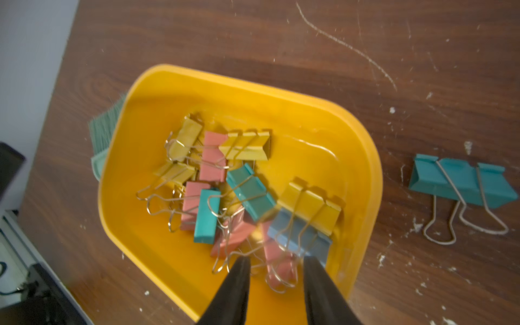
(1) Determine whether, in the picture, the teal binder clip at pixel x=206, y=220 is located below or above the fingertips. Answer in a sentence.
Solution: In the picture, the teal binder clip at pixel x=206, y=220 is above the fingertips.
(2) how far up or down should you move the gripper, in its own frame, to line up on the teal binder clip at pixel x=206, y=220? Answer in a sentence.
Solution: In gripper coordinates, the vertical correction needed to align with the teal binder clip at pixel x=206, y=220 is 0.046 metres down.
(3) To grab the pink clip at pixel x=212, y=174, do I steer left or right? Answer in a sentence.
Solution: To reach the pink clip at pixel x=212, y=174, the hand has to go left.
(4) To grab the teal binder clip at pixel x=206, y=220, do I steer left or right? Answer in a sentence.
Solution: To reach the teal binder clip at pixel x=206, y=220, the hand has to go left.
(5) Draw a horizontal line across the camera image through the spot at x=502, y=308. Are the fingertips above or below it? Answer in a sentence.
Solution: The fingertips appear above the spot at x=502, y=308 in the camera image.
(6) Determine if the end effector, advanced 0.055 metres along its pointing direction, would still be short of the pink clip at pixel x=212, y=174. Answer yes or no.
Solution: yes
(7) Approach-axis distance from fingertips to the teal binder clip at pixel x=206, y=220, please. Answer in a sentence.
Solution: Along the tool axis, the teal binder clip at pixel x=206, y=220 sits beyond the tool tip by 0.081 metres.
